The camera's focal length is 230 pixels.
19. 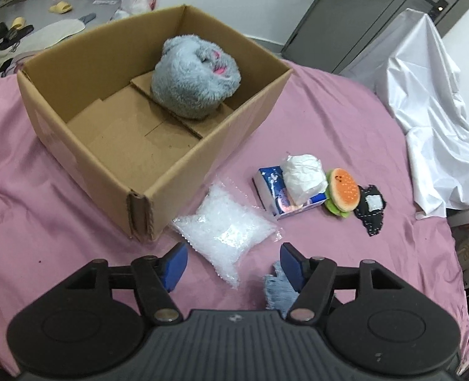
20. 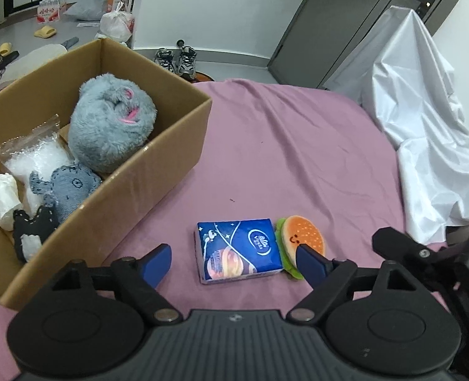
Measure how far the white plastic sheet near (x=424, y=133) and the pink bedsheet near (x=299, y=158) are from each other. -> About 47.4 centimeters.
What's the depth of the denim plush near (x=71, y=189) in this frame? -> About 14.8 centimeters.
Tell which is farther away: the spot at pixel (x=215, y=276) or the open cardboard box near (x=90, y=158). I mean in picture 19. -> The spot at pixel (x=215, y=276).
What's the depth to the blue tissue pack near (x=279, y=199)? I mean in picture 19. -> About 20.8 centimeters.
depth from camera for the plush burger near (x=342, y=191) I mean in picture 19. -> About 23.3 centimeters.
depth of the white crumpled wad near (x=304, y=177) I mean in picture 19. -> About 19.6 centimeters.
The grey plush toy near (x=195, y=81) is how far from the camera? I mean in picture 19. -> About 17.8 centimeters.
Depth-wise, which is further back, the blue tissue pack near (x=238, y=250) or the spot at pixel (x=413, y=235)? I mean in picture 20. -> The spot at pixel (x=413, y=235).
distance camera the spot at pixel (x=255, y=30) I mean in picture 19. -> About 114.5 centimeters.
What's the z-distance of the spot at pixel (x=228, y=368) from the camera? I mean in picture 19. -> About 4.1 centimeters.
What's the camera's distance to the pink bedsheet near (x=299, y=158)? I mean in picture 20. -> About 27.5 centimeters.
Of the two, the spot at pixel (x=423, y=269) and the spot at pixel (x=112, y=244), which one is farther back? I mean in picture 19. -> The spot at pixel (x=423, y=269).
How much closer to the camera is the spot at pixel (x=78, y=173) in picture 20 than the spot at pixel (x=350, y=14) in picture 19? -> 68.8 centimeters.
